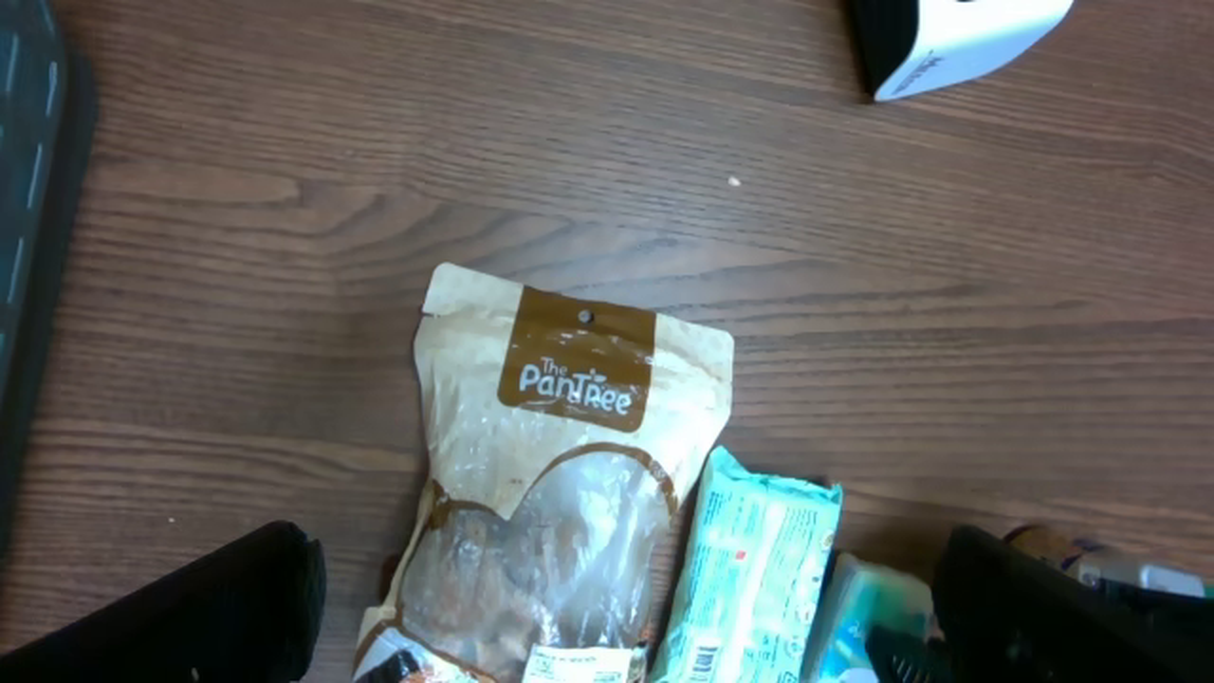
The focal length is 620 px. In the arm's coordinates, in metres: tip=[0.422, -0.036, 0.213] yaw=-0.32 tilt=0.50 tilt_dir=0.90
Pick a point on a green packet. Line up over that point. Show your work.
Green packet: at (765, 522)
Where the gripper would land: (530, 421)
Offset right in the image ≈ 0.115 m
Offset up in the image ≈ -0.052 m
Image right, in the arm's axes = (cos(yaw), sin(yaw)) = (cos(-0.32), sin(-0.32)) = (0.949, -0.315)
Image up, in the arm's axes = (-sin(yaw), cos(yaw)) = (0.315, 0.949)
Move = offset right · image right + offset up · image up = 0.115 · (0.949, -0.315) + (-0.052) · (0.315, 0.949) = (0.093, -0.086) m
Goal = tip + move = (0.422, -0.036) + (0.093, -0.086) = (0.515, -0.122) m
Length of the move = √(0.093² + (-0.086)²) = 0.127 m
Already lined up (within 0.02 m)? 0.127 ≥ 0.02, so no
